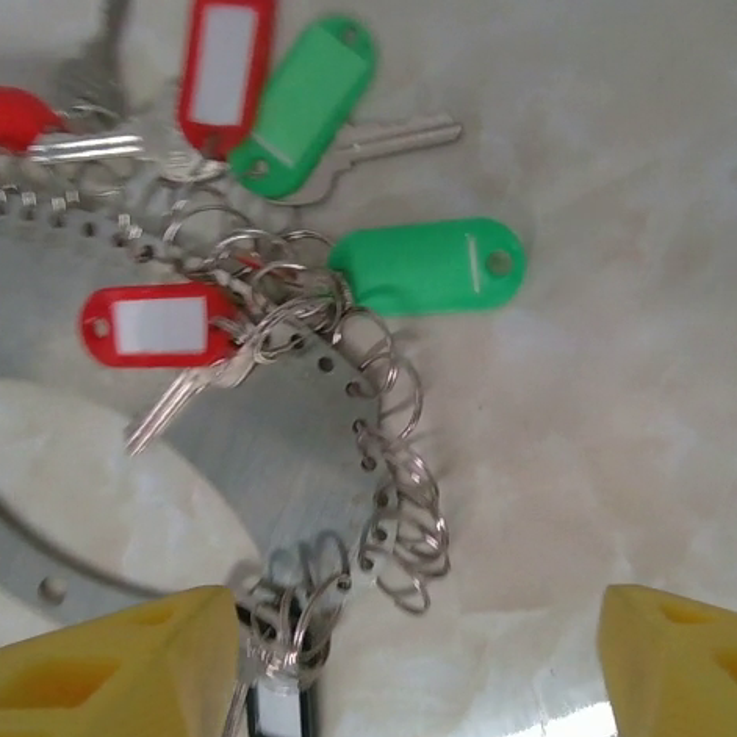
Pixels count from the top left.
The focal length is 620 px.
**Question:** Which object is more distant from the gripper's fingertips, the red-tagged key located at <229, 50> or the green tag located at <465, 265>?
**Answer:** the red-tagged key

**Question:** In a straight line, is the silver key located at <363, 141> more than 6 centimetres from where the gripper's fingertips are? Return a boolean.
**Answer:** true

